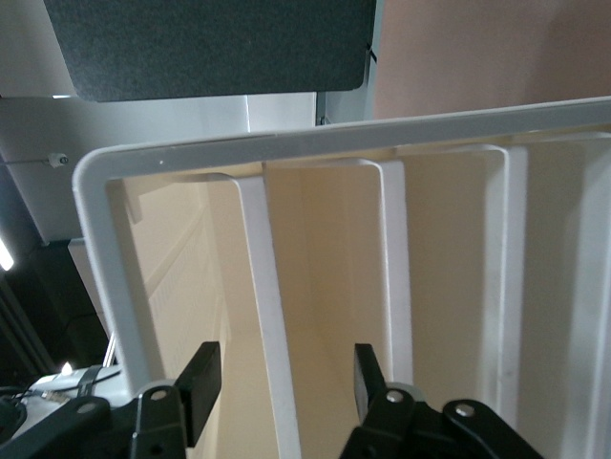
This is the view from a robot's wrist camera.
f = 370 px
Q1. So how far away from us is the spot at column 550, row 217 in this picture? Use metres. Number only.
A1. 0.253

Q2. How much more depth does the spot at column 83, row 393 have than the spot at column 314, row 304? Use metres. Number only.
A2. 0.085

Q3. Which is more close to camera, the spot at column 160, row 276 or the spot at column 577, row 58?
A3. spot at column 160, row 276

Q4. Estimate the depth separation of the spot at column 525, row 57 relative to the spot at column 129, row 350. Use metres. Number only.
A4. 0.129

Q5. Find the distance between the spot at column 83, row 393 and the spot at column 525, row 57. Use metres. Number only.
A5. 0.745

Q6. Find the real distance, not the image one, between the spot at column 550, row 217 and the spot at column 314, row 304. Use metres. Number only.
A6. 0.328

